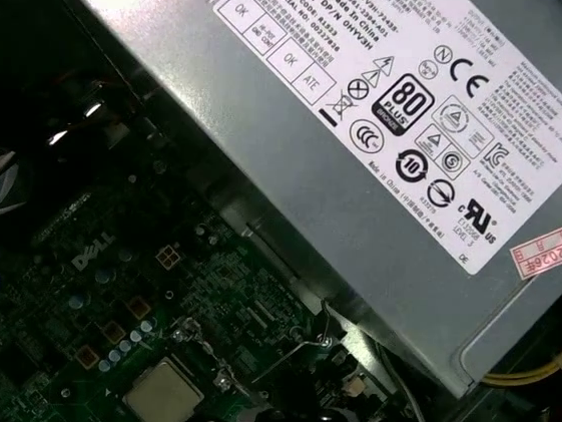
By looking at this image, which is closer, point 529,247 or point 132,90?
point 529,247

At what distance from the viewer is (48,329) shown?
8.13 inches

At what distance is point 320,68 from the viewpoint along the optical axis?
3.29 inches

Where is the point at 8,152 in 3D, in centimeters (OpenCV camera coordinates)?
(-10.0, -2.1, 14.1)

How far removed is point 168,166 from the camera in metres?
0.221

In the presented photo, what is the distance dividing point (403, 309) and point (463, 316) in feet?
0.041

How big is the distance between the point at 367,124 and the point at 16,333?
0.714 ft

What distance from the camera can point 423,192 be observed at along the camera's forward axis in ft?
0.272

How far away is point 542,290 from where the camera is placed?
8.3cm

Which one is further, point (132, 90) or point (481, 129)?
point (132, 90)

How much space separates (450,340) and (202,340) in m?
0.159

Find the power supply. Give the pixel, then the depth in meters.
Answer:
(398, 127), 0.084 meters

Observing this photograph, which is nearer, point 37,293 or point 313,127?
point 313,127

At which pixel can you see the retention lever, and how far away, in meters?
(291, 353), 0.216 meters

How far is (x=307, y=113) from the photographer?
0.082 metres

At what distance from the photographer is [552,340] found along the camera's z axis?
0.232 meters

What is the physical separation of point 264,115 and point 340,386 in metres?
0.170

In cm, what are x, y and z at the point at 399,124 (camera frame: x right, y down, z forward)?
(2.5, -1.8, 8.4)

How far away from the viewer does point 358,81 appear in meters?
0.084
